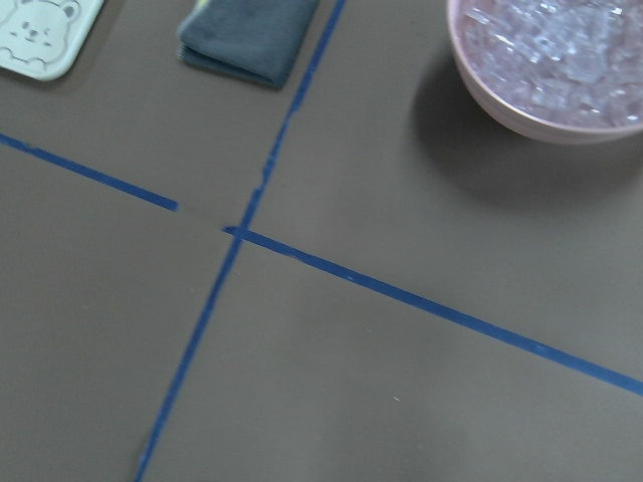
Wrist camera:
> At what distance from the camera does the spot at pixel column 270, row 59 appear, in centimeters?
46.0cm.
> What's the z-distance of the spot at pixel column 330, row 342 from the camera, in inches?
16.0in.
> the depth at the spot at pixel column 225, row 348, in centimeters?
42.1cm.
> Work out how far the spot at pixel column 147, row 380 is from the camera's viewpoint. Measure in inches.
16.8in.
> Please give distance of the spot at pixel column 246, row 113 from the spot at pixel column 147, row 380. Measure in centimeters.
27.2cm.
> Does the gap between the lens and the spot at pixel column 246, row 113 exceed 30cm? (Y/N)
Y.
